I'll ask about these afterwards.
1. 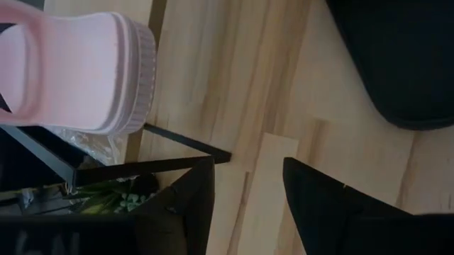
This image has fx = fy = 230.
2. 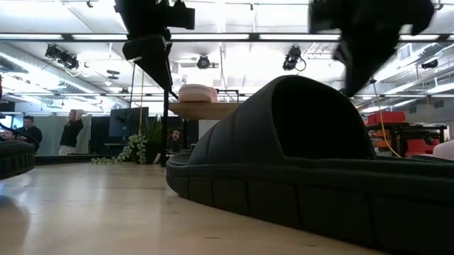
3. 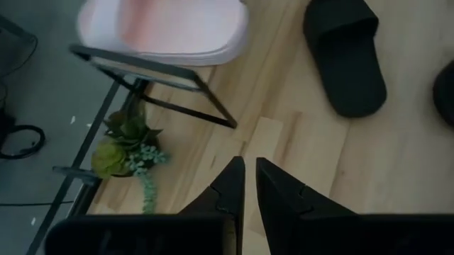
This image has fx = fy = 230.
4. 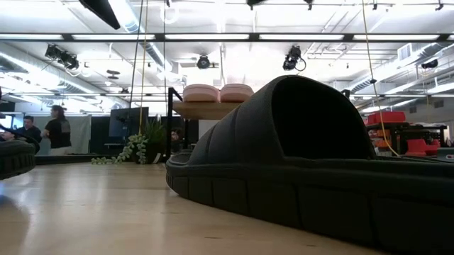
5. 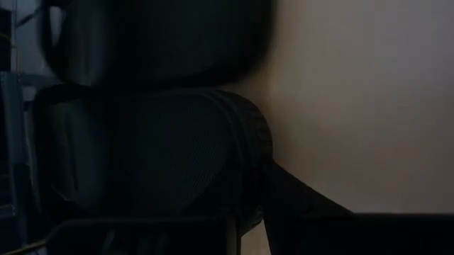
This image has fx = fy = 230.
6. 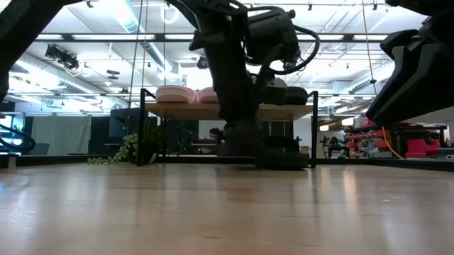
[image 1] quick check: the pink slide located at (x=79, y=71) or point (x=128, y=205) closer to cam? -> The pink slide located at (x=79, y=71) is the nearer one.
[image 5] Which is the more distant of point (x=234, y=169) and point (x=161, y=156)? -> Point (x=161, y=156), I'd say.
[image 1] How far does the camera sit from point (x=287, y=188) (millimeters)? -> Maybe 99 millimetres.
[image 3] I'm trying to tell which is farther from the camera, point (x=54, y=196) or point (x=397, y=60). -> I'd go with point (x=54, y=196).
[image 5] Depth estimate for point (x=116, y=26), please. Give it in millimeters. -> About 181 millimetres from the camera.
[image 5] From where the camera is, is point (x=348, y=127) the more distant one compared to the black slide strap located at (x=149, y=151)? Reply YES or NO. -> NO
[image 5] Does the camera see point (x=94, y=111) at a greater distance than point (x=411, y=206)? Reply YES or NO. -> YES
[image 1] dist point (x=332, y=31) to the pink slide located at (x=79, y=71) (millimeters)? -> They're about 228 millimetres apart.
